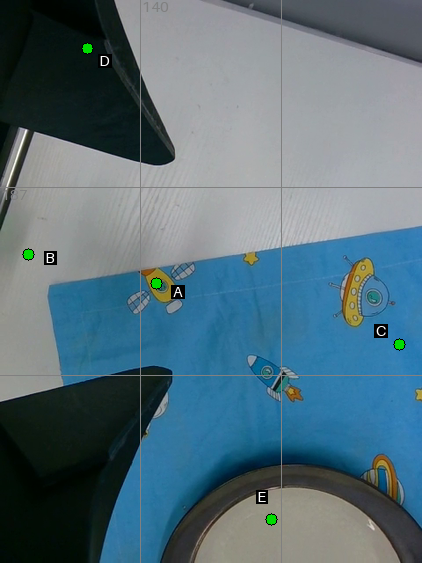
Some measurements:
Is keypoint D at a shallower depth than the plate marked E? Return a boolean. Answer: true
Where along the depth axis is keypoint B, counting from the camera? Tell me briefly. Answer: Estimated at 0.306 m.
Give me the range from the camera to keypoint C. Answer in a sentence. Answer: I'd estimate 0.282 m.
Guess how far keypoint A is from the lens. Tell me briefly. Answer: Looks like 0.297 m.
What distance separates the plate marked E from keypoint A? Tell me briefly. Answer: roughly 0.220 m
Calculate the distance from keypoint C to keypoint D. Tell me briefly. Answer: roughly 0.298 m
